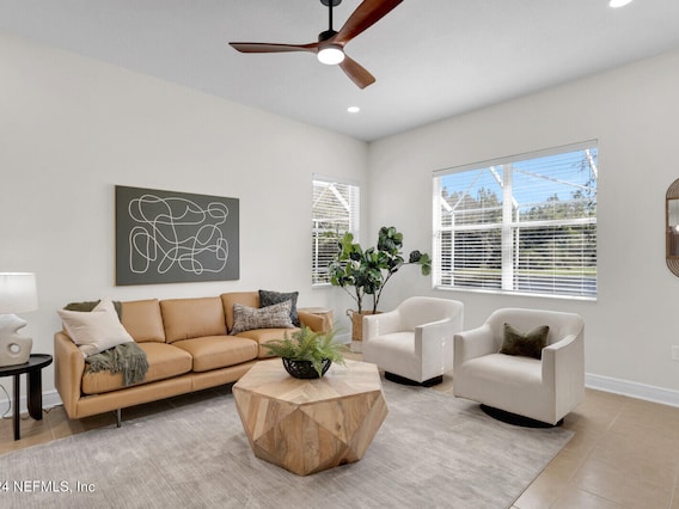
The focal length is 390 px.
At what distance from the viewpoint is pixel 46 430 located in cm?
299

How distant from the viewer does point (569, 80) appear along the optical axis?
3.98 meters

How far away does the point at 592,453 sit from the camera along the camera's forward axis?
256 centimetres

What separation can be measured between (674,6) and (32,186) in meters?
5.16

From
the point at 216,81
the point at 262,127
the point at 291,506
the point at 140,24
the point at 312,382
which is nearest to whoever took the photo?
the point at 291,506

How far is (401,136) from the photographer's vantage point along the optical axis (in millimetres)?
5696

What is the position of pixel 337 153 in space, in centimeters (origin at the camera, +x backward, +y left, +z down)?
(-576, 2, -148)

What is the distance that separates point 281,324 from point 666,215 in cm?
376

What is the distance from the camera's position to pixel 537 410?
2.81m

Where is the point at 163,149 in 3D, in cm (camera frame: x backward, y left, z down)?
(-410, 181, -108)

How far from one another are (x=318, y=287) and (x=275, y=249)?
893mm

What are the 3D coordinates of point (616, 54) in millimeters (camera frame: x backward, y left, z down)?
(-3438, -2454, -1774)

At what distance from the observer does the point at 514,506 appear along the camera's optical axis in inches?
80.2

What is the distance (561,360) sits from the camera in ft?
9.10

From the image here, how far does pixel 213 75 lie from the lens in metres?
3.95

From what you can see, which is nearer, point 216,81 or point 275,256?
point 216,81

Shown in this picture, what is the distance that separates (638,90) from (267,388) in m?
4.14

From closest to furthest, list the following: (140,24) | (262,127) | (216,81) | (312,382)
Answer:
1. (312,382)
2. (140,24)
3. (216,81)
4. (262,127)

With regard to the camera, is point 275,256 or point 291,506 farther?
point 275,256

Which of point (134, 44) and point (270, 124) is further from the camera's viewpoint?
point (270, 124)

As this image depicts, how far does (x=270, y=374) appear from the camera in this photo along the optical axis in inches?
108

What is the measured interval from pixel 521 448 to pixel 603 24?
10.5 feet

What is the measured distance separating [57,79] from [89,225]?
4.20 ft
